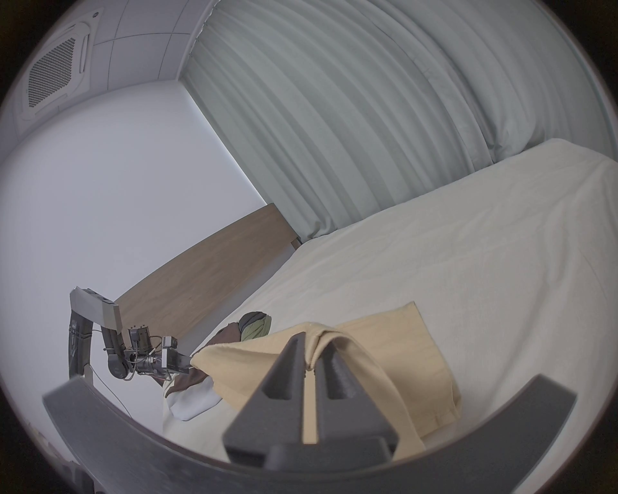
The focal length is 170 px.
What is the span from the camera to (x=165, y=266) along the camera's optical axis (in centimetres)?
80.5

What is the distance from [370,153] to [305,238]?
2.719 feet

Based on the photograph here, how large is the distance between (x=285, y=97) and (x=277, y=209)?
0.88m

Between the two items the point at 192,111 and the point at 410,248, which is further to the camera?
the point at 192,111

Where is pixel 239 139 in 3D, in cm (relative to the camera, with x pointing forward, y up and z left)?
(120.3, 92.2, 59.2)

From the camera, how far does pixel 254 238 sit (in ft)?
4.06

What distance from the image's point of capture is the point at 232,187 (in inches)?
51.40

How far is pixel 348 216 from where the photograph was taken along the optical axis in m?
1.20

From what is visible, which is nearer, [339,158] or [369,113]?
[369,113]

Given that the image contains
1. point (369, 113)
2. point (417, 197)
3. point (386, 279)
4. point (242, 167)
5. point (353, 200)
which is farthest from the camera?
point (242, 167)

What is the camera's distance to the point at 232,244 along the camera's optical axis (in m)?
1.12

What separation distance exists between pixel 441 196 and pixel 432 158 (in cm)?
26.3

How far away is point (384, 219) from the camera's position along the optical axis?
0.84 m

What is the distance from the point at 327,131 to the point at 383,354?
1.13 metres

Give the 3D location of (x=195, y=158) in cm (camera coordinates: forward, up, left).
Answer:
(112.6, 75.2, 94.9)

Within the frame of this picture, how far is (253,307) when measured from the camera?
799 mm

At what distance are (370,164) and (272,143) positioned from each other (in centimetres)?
75.0

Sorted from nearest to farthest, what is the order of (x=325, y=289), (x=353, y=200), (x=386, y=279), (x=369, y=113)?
(x=386, y=279), (x=325, y=289), (x=369, y=113), (x=353, y=200)

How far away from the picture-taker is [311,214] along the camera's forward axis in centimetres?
131.0

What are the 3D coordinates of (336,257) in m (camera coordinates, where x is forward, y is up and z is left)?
(0.774, -0.045, -0.127)

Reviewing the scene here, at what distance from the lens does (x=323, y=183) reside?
1145 millimetres

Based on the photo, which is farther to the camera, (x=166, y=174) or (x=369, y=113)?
(x=166, y=174)

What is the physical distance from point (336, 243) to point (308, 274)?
0.890ft
